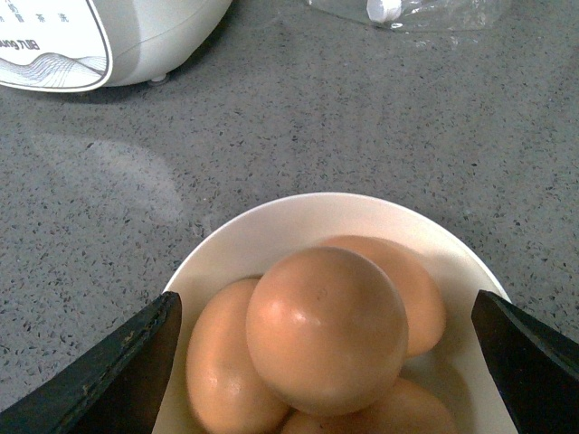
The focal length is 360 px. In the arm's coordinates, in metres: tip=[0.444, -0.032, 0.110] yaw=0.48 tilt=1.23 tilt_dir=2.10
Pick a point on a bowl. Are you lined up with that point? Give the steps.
Bowl: pixel (286, 225)
Spot straight below the gripper: (318, 302)
Error right in the image ≈ -0.012 m
Error up in the image ≈ 0.044 m
Image right, in the arm's axes = (cos(yaw), sin(yaw)) = (cos(0.48), sin(0.48)) = (0.887, 0.462)
Image up, in the arm's axes = (-sin(yaw), cos(yaw)) = (-0.462, 0.887)
Move = error right × image right + error up × image up = -0.012 × (0.887, 0.462) + 0.044 × (-0.462, 0.887) = (-0.031, 0.033) m
New position = tip + move = (0.444, -0.032) + (-0.031, 0.033) = (0.413, 0.001) m
Length of the move = √((-0.031)² + 0.033²) = 0.045 m
Lined up (within 0.02 m)? 0.045 ≥ 0.02, so no
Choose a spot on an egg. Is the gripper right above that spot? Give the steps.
Egg: pixel (327, 325)
Spot straight below the gripper: (318, 302)
Error right in the image ≈ 0.002 m
Error up in the image ≈ -0.013 m
Image right, in the arm's axes = (cos(yaw), sin(yaw)) = (cos(0.48), sin(0.48)) = (0.887, 0.462)
Image up, in the arm's axes = (-sin(yaw), cos(yaw)) = (-0.462, 0.887)
Move = error right × image right + error up × image up = 0.002 × (0.887, 0.462) + (-0.013) × (-0.462, 0.887) = (0.008, -0.011) m
New position = tip + move = (0.444, -0.032) + (0.008, -0.011) = (0.452, -0.043) m
Length of the move = √(0.008² + (-0.011)²) = 0.014 m
Lined up (within 0.02 m)? 0.014 < 0.02, so yes
